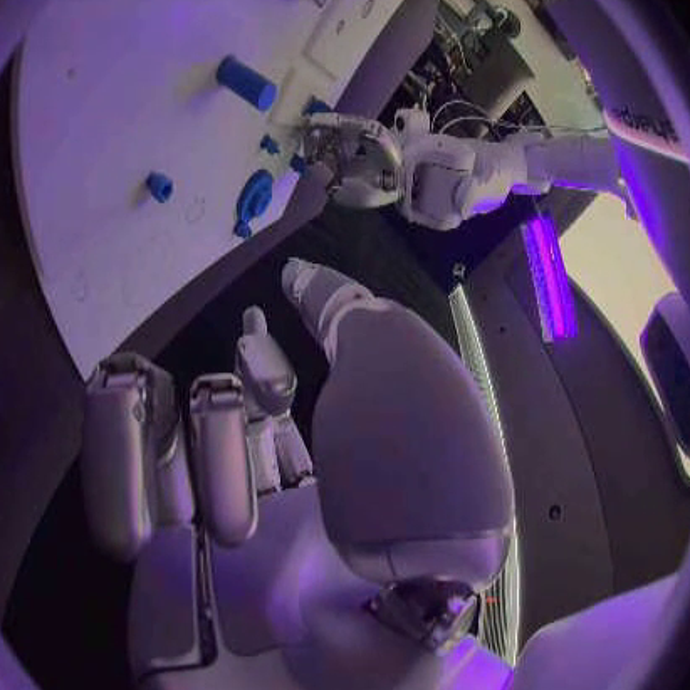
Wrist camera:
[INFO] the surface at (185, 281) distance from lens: 22.5 cm.
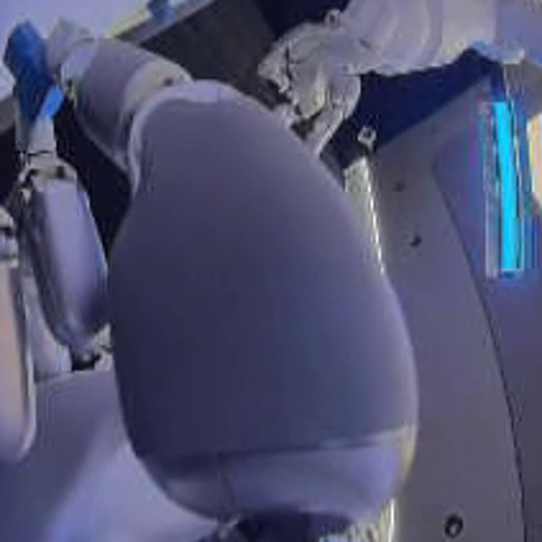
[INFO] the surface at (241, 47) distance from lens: 178.9 cm.
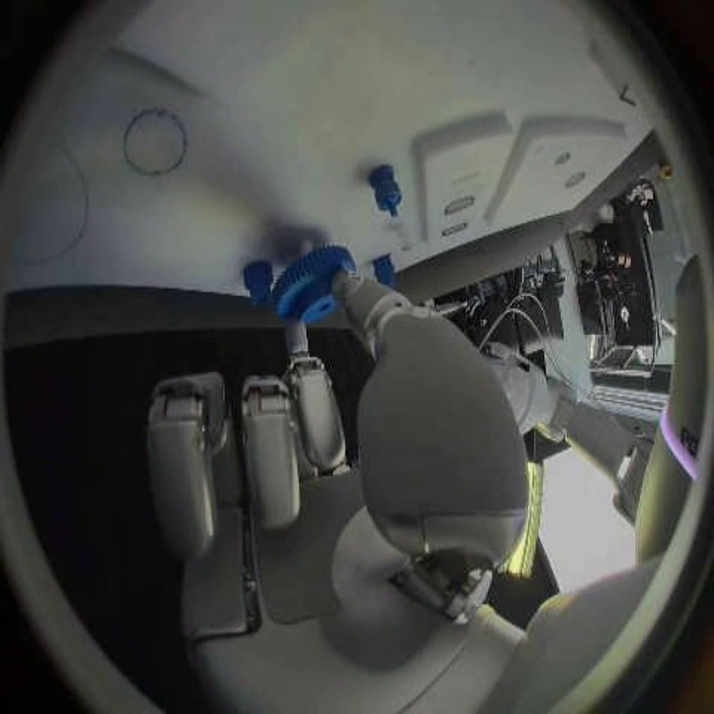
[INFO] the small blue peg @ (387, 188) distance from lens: 9.2 cm.
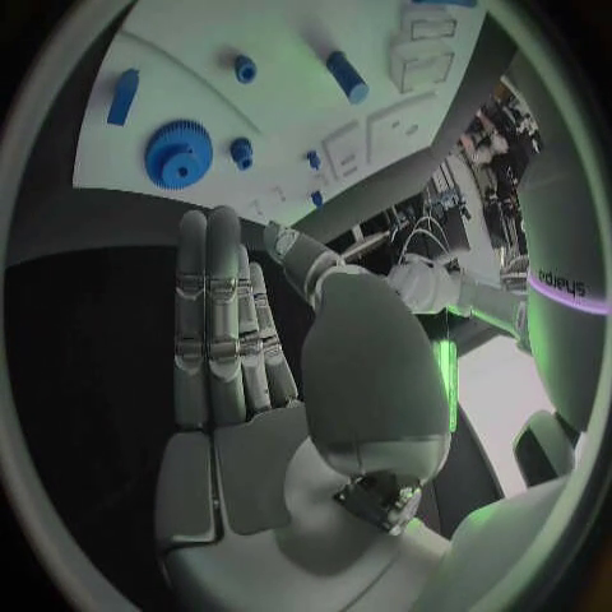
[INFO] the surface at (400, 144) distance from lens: 22.7 cm.
